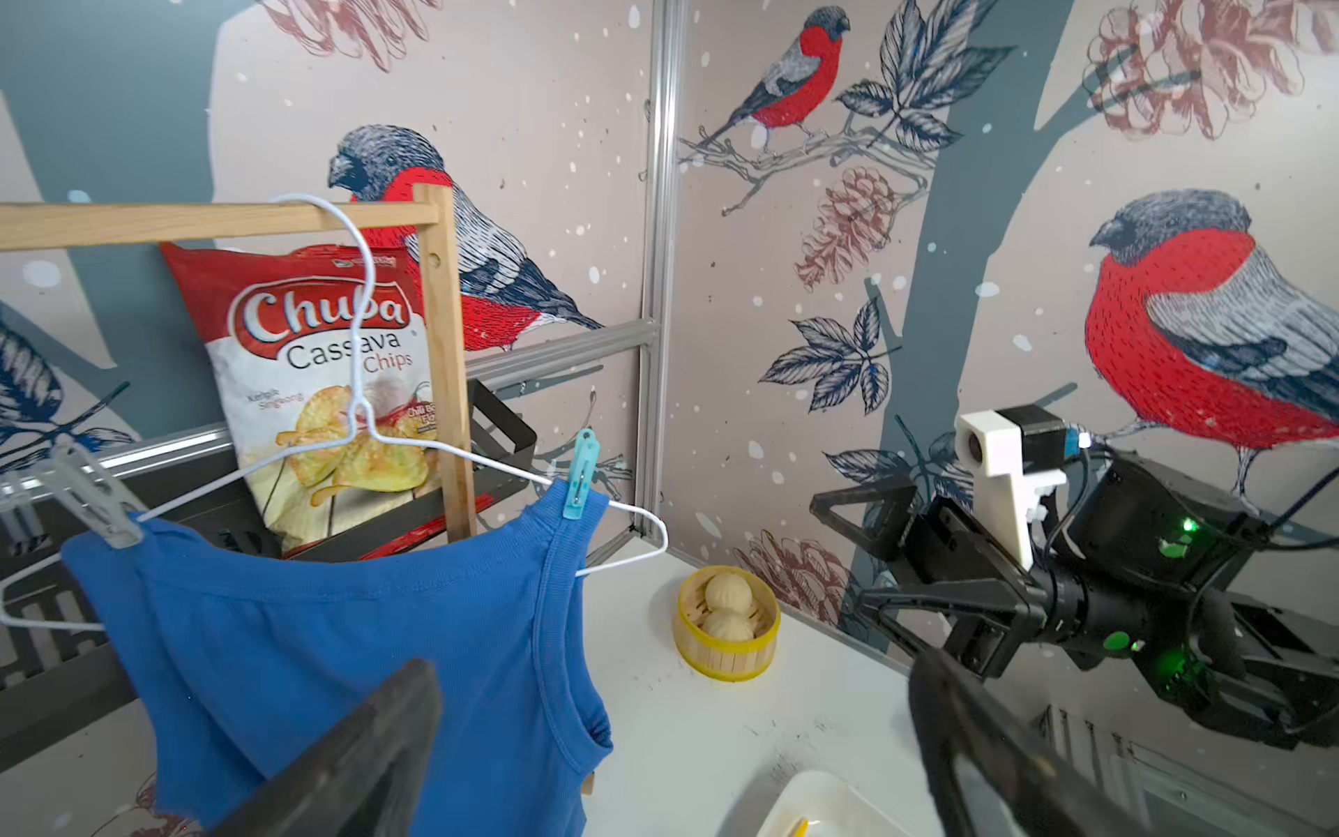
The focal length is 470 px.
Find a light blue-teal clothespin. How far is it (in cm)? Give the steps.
Pixel: (582, 476)
Opposite edges: (572, 519), (591, 429)
Apparent size = √((591 - 572)² + (519 - 429)²) = 92 px
True size ≈ 6.0 cm
Distance from the camera = focal length · true size / apparent size = 470 · 6.0 / 92 = 30.7 cm
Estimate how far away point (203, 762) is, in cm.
29.6
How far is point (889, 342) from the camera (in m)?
0.68
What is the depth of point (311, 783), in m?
0.06
